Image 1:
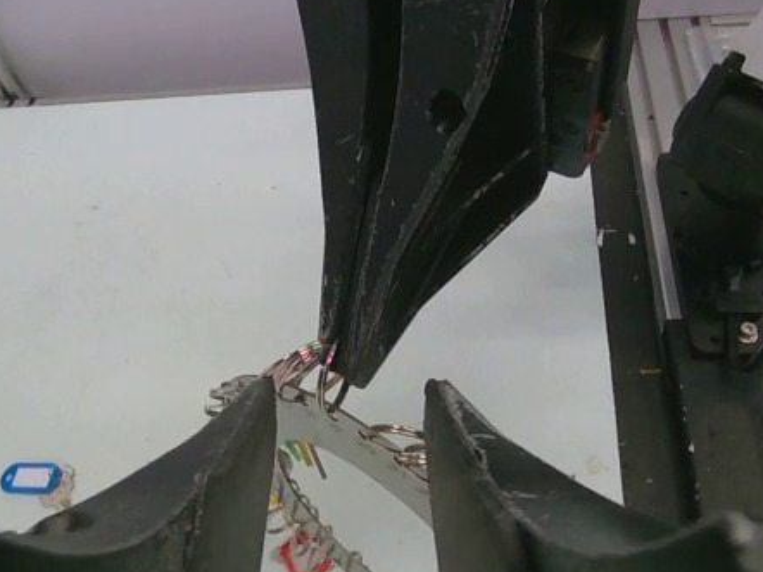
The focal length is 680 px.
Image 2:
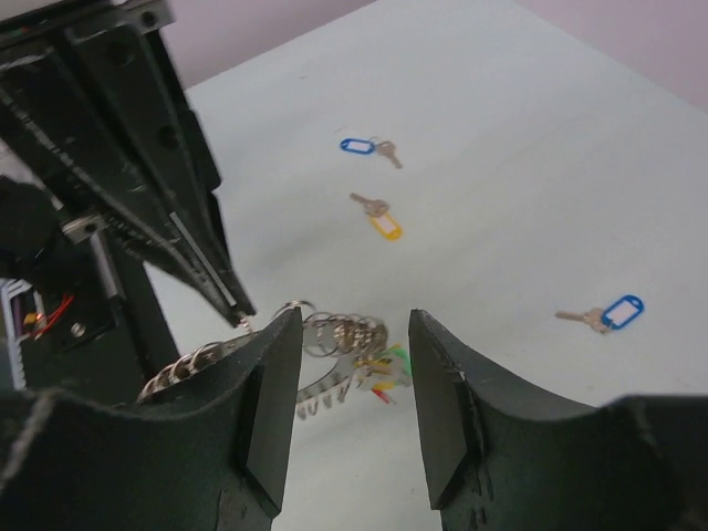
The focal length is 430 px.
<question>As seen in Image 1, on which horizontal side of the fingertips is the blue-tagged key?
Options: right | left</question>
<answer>left</answer>
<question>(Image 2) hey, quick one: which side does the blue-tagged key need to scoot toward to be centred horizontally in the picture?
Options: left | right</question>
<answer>left</answer>
